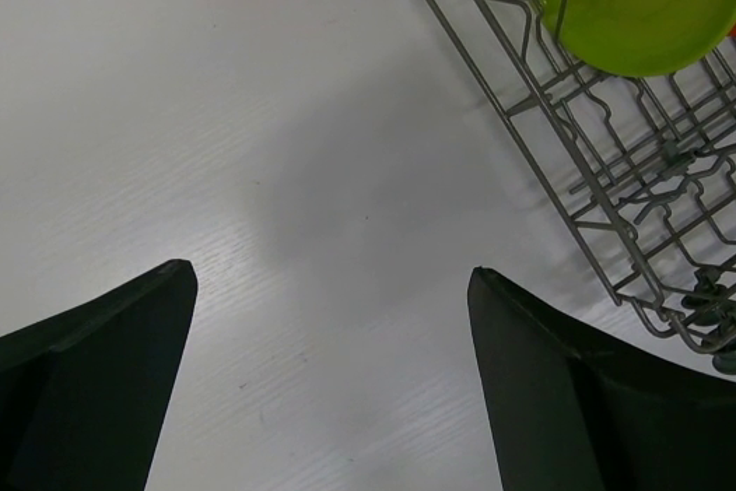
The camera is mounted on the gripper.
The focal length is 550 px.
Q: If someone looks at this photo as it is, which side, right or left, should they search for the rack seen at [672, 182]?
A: Right.
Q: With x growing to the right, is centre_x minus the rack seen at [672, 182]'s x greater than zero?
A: No.
